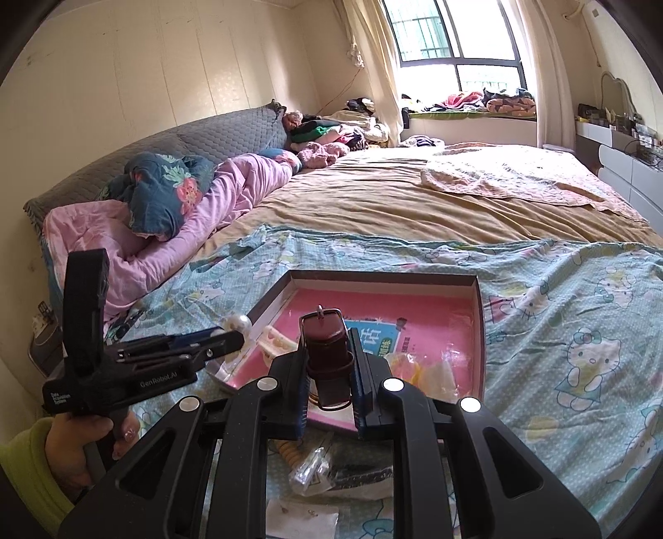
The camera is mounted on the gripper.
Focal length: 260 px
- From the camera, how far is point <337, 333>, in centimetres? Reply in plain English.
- The depth of point <337, 333> is 9.5 cm.
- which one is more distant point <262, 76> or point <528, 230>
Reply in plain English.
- Comparing how far point <262, 76> and point <528, 230> are from the camera, the farther is point <262, 76>.
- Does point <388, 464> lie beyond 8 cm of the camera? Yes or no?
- Yes.
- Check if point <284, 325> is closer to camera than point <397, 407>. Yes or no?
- No.
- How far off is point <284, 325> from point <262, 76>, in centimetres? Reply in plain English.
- The distance separating point <262, 76> and point <284, 325> is roughly 258.7 cm.
